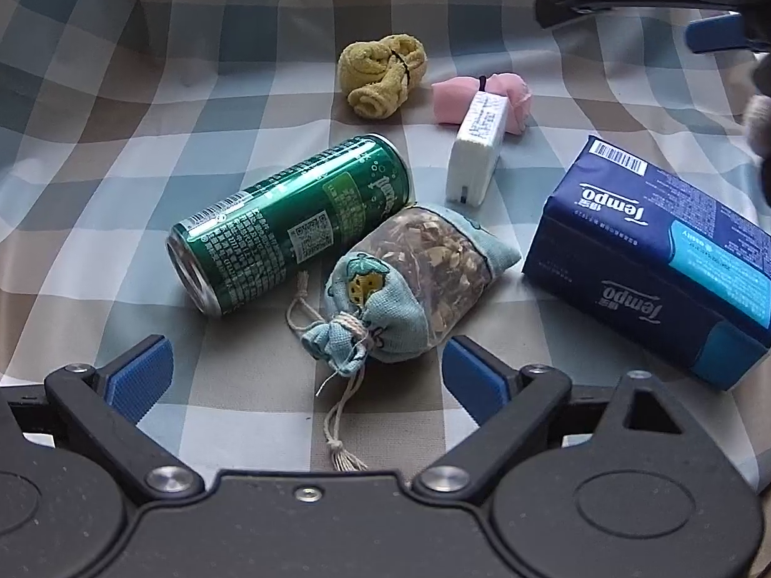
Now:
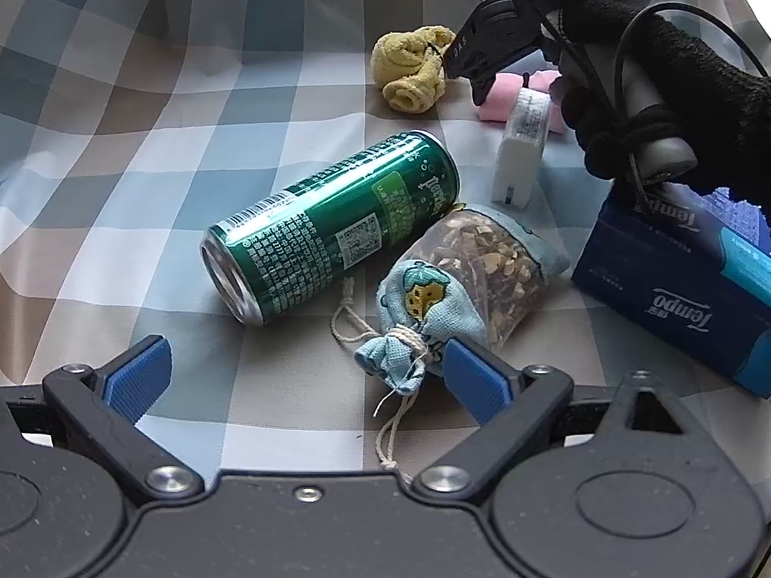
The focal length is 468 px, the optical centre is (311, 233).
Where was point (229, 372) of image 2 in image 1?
[191, 359]
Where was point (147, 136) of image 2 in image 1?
[126, 144]
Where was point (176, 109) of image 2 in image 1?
[155, 118]
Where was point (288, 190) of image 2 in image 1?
[246, 190]
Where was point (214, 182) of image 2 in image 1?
[186, 186]
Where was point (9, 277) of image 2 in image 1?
out of view
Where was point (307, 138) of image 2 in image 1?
[275, 144]
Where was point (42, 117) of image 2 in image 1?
[28, 127]
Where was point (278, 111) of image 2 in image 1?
[250, 119]
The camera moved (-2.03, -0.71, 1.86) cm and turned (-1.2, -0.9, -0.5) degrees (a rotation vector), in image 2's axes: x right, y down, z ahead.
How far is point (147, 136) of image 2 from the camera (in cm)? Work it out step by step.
Same point in image 1: (126, 144)
Lens distortion: too large to triangulate
Estimated depth ≈ 39.4 cm
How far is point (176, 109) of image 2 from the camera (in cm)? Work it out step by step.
Same point in image 1: (155, 118)
Lens distortion: too large to triangulate
Estimated depth ≈ 42.2 cm
